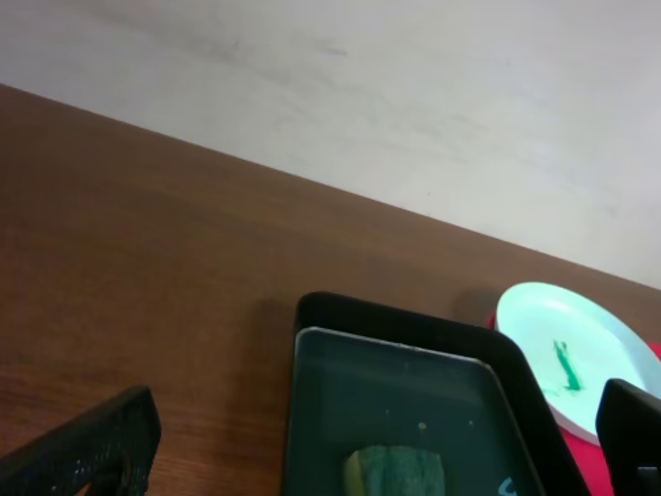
Measured left/right from the fingertips, the green sponge at pixel [387, 470] sits 4 mm to the right.
The forward distance from the fingertips along the tool axis to the green sponge at pixel [387, 470] is 105 mm.
Viewed through the wrist-mounted camera, the green sponge at pixel [387, 470] is displaced vertically from the gripper's boresight by 157 mm down.
